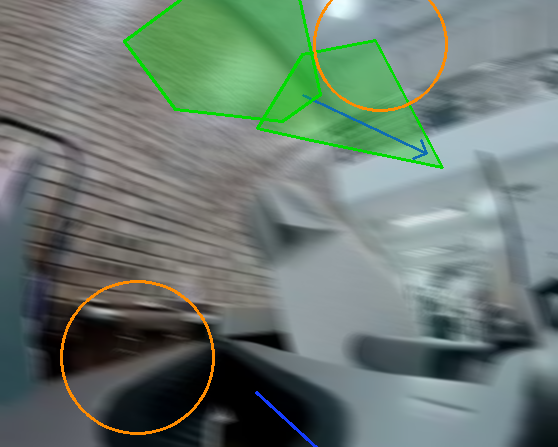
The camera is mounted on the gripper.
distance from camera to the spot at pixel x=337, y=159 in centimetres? 372.7 cm.
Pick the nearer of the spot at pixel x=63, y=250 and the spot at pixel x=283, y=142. The spot at pixel x=63, y=250.
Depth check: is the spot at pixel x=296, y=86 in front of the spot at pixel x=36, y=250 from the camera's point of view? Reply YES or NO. NO.
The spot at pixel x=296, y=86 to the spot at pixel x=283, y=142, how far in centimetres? 167.1 cm.
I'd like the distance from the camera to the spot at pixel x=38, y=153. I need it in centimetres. 22.4 cm.
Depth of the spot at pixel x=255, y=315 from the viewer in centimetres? 55.6 cm.
